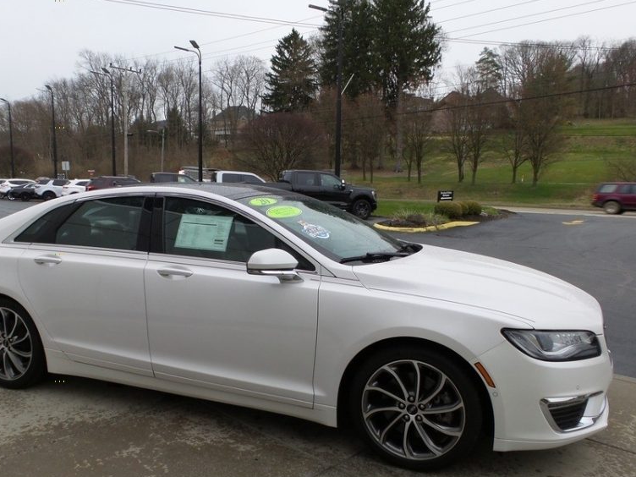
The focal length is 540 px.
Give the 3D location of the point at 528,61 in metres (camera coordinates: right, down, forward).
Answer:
(17.21, -14.52, 46.11)

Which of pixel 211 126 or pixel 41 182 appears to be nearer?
pixel 41 182

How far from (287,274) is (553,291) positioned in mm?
1628

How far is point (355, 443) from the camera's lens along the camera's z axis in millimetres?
3276

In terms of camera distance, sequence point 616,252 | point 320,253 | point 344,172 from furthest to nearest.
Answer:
point 344,172 → point 616,252 → point 320,253

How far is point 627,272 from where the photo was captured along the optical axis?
34.9 ft

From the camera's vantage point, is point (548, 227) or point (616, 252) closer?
point (616, 252)

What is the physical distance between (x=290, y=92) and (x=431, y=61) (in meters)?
17.3

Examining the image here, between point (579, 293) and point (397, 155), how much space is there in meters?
59.0

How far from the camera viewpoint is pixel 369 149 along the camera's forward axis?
5590 centimetres

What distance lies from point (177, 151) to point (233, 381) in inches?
2675

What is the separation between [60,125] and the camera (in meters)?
71.3

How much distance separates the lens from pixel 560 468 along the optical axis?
3.07m

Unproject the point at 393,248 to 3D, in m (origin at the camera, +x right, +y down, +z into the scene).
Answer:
(0.54, 0.07, 3.90)

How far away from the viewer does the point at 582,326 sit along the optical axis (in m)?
2.95

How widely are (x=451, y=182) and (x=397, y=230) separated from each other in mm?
35537

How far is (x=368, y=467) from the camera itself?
2.98 metres

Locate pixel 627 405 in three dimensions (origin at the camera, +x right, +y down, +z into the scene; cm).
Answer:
(225, 122, 400)

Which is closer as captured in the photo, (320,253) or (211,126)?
(320,253)

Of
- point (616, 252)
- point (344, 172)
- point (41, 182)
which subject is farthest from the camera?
point (344, 172)

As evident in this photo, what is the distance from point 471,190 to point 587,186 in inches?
335

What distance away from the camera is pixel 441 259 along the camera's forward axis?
3.70 m

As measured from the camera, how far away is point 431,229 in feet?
60.2
